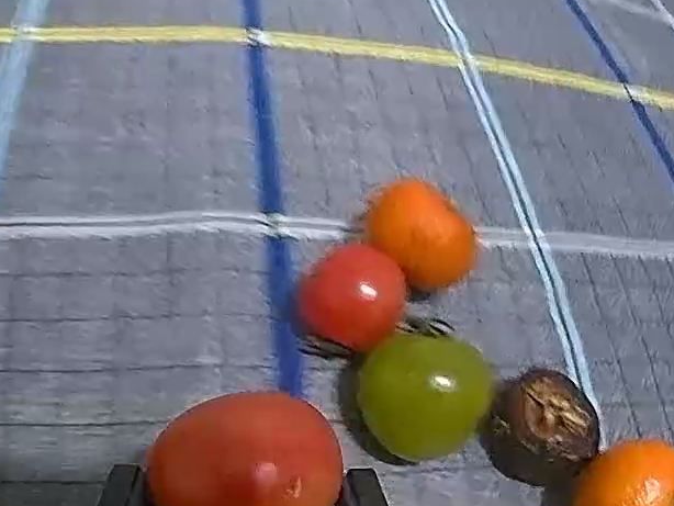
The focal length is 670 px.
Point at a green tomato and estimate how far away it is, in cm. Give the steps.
Location: (423, 388)
Opposite edges: (417, 460), (431, 336)
Size in the image = sqrt((431 - 417)^2 + (460 - 336)^2) = 125 px
True size ≈ 3.3 cm
Depth = focal length * true size / size in the image = 670 * 3.3 / 125 = 17.7 cm
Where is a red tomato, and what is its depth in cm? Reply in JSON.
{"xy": [246, 471], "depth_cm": 10.2}
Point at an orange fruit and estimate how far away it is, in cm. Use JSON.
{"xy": [636, 491], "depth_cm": 15.6}
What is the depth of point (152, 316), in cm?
20.4
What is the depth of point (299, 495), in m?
0.103
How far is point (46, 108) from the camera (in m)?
0.247
